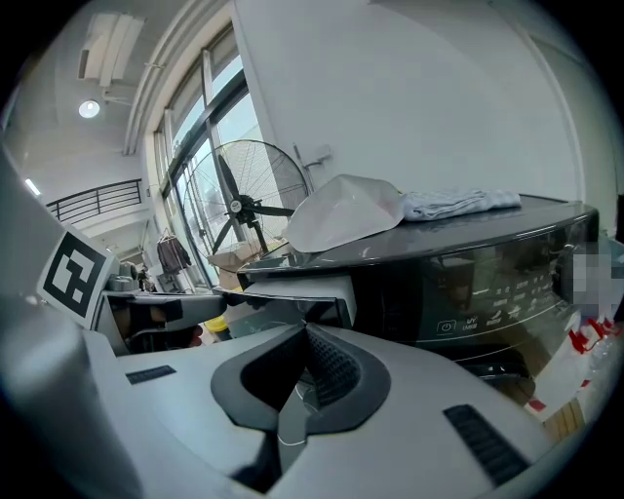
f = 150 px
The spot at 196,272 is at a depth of 2667 mm.
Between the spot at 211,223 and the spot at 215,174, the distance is 706 mm.
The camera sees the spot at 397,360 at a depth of 57 mm.
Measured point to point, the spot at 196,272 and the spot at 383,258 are 3582 mm apart.
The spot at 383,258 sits 115 mm from the camera.
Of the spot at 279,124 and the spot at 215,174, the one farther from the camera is the spot at 215,174.
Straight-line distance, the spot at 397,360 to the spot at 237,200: 848 mm.
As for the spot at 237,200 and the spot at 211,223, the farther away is the spot at 211,223.
